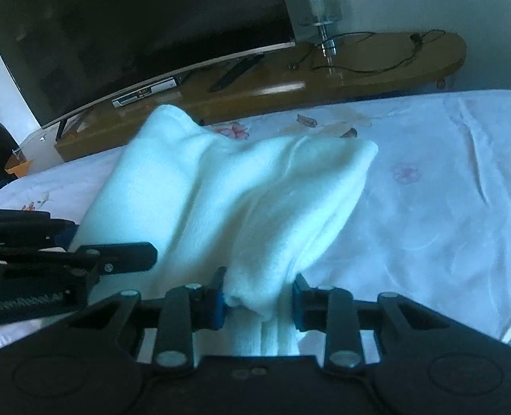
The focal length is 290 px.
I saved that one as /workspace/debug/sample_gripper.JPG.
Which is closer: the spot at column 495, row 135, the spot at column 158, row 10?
spot at column 495, row 135
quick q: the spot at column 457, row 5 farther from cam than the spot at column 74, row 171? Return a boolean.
True
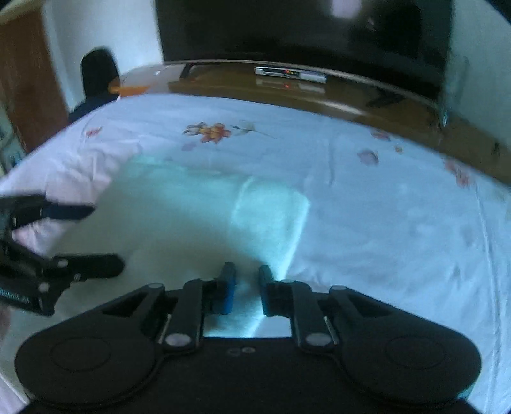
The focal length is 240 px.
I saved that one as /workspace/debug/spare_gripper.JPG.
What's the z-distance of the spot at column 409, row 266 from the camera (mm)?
161
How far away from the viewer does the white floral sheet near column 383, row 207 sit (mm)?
206
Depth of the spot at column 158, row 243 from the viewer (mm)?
186
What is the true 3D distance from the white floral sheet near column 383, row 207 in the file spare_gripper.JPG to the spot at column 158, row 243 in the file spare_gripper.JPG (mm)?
209
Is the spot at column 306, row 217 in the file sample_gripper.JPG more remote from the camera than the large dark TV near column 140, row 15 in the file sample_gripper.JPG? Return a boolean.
False
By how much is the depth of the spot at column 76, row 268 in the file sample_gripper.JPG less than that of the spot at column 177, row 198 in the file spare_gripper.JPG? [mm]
98
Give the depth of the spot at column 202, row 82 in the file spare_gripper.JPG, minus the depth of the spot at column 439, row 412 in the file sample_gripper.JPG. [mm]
780
